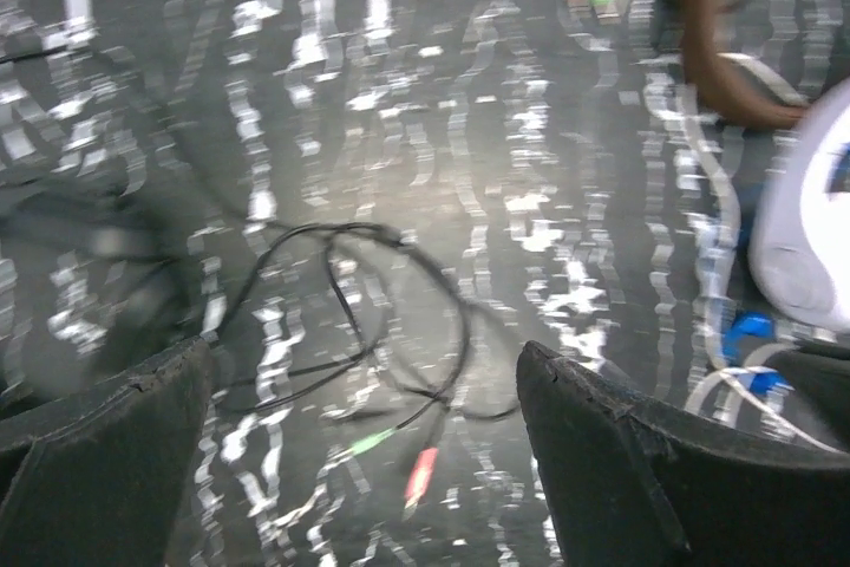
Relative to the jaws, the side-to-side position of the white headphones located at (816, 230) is 278 millimetres to the right.
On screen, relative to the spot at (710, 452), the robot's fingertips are higher.
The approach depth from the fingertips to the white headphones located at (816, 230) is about 145 millimetres.
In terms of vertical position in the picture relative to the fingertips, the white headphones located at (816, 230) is further up.
